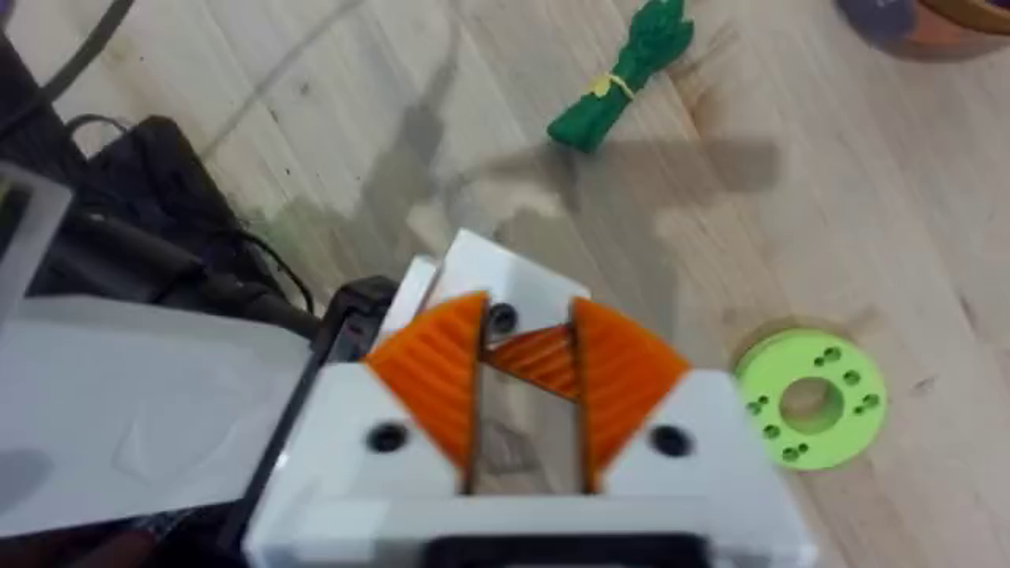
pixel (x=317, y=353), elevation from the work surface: 194 millimeters
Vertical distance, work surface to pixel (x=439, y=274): 182 millimeters
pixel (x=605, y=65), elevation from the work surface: 0 millimeters
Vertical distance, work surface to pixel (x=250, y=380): 212 millimeters
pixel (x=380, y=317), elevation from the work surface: 191 millimeters
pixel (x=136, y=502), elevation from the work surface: 239 millimeters
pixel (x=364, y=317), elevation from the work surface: 191 millimeters
